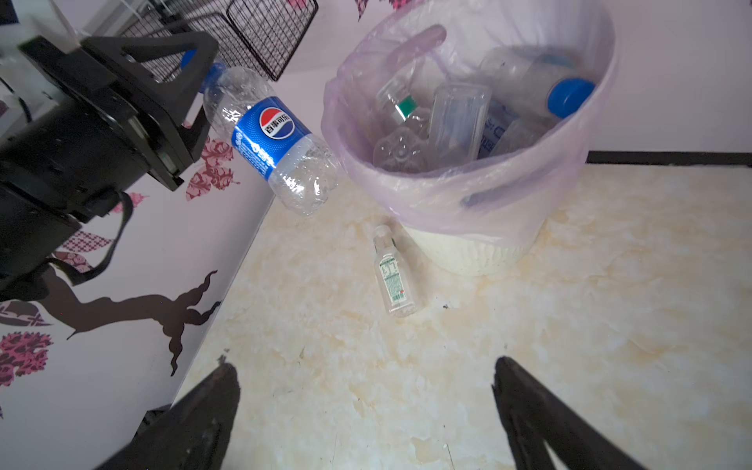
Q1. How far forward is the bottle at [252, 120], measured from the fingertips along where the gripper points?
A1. 15.9 cm

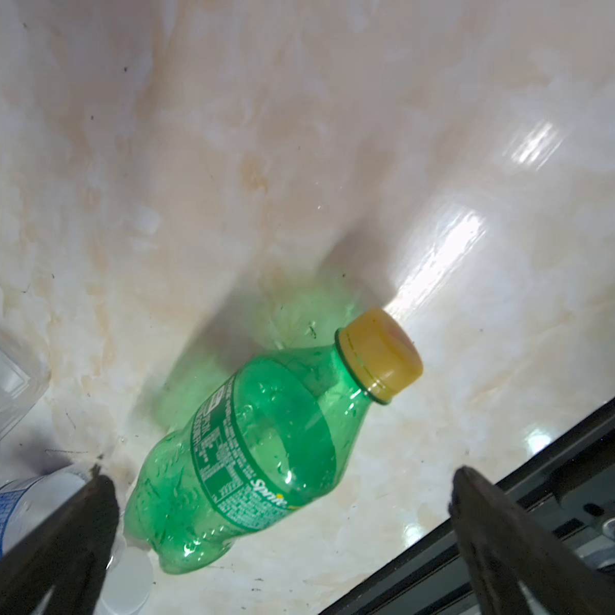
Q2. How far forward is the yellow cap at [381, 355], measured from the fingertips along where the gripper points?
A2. 3.6 cm

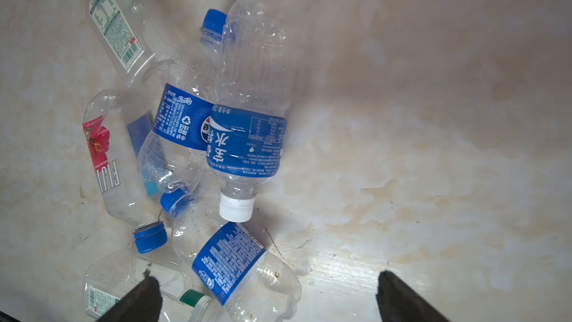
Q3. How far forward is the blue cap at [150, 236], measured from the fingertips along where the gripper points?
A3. 11.7 cm

